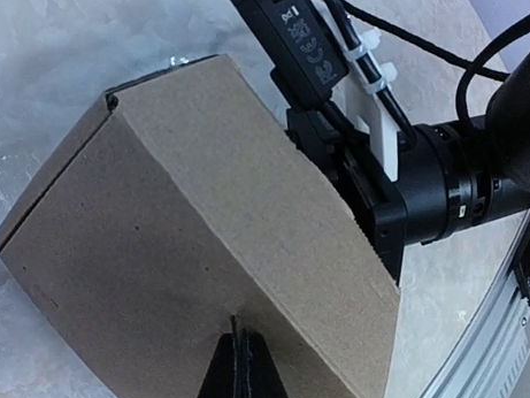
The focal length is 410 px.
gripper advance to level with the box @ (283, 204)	3.0 centimetres.
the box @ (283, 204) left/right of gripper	Right.
